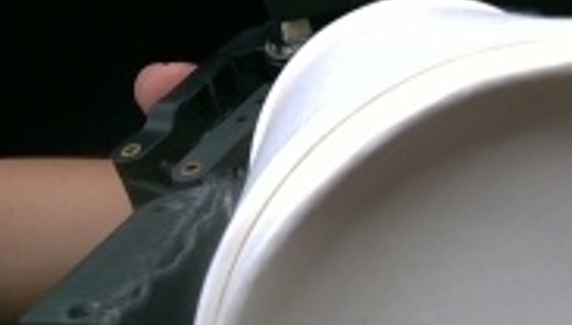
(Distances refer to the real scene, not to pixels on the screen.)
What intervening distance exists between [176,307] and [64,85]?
956mm

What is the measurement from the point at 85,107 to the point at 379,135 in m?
0.983

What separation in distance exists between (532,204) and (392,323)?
17mm

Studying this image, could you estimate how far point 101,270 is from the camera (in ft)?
0.256

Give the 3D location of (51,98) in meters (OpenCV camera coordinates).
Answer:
(-0.305, -0.085, 0.991)

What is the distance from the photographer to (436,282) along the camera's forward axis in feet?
0.203

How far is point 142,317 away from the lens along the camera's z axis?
0.237ft

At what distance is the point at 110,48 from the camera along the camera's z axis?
3.153ft

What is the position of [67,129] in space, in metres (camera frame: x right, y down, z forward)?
(-0.291, -0.044, 1.011)

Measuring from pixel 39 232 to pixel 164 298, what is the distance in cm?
34.1

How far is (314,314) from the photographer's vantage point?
0.063 meters

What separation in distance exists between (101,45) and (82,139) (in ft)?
0.460

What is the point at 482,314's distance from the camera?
0.062 metres

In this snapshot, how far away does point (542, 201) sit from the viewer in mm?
59

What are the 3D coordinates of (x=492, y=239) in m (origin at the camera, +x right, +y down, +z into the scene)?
(0.019, 0.007, 0.061)

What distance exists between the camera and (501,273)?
0.201 ft

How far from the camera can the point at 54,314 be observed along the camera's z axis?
0.230 feet

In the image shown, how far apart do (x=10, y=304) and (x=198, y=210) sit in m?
0.354
